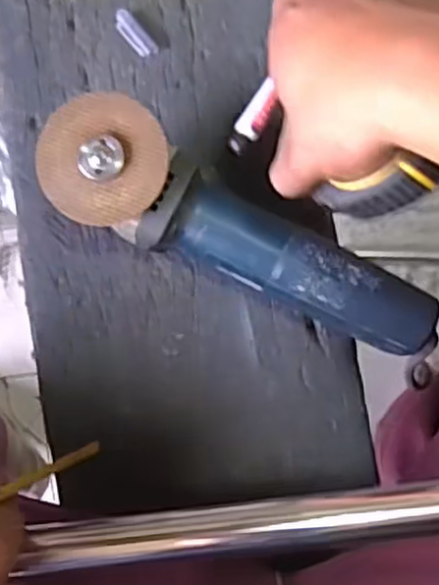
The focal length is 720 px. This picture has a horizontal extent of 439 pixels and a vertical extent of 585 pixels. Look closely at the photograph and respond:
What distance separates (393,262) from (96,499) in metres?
0.597

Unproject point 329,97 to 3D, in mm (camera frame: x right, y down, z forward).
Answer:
(49, -88, 341)

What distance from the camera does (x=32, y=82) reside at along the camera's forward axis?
587mm

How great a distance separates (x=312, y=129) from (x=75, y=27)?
31.6cm

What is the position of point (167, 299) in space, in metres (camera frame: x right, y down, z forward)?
(-0.042, 0.007, 0.568)

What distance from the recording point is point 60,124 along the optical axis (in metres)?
0.492

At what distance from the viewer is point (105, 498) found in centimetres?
54.6

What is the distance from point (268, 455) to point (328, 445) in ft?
0.153

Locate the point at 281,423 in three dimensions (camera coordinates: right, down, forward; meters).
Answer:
(0.047, 0.101, 0.547)

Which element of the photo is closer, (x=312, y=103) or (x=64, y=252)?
(x=312, y=103)

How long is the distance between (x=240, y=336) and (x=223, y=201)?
4.34 inches

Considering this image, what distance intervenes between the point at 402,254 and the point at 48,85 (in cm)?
56.8

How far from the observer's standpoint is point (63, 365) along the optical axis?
1.841 ft

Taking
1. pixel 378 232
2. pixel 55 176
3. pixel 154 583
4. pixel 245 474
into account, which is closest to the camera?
pixel 154 583

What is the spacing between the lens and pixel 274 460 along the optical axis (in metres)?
0.542

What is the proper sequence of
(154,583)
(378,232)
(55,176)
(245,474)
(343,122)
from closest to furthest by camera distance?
(343,122), (154,583), (55,176), (245,474), (378,232)

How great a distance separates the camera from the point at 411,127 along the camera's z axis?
1.003 feet

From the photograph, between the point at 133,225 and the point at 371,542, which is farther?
the point at 133,225

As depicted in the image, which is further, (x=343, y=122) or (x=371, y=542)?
(x=371, y=542)

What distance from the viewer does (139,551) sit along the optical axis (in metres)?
0.394

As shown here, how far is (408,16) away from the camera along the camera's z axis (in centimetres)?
31.9

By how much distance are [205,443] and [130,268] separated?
0.494ft

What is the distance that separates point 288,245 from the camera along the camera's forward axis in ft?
1.663
